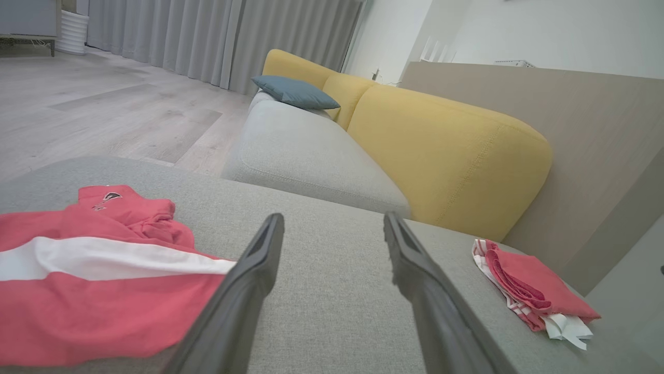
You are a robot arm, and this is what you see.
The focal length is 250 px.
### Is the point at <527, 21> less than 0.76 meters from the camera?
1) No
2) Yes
1

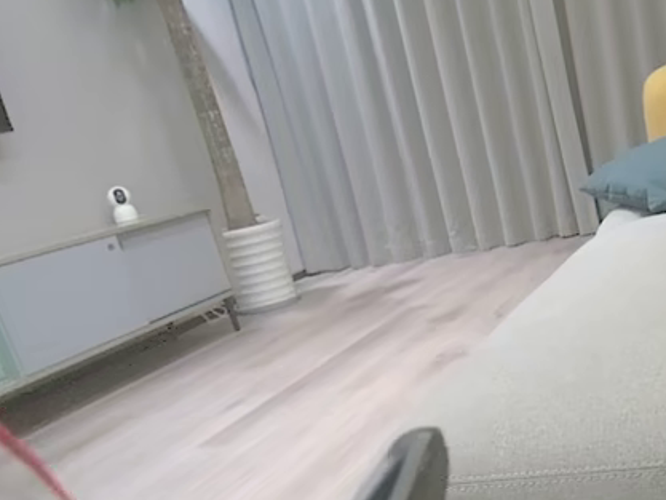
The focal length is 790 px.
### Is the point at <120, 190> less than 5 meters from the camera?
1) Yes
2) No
1

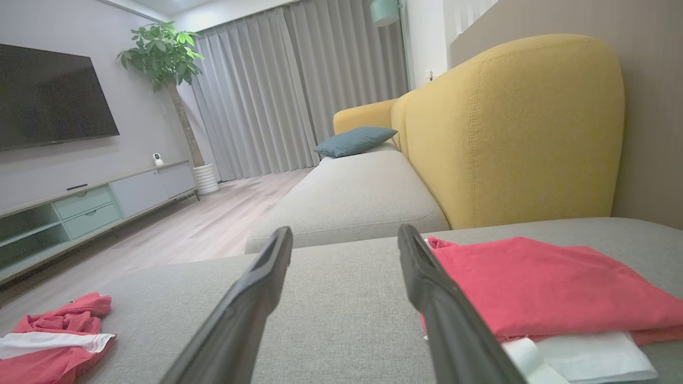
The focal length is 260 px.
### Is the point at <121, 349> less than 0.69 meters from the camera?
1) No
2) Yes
2

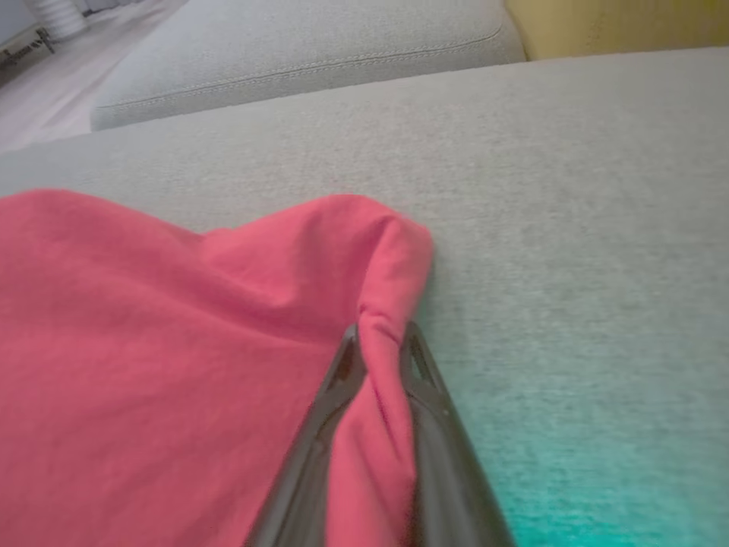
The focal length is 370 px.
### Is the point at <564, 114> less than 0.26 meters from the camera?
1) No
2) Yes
2

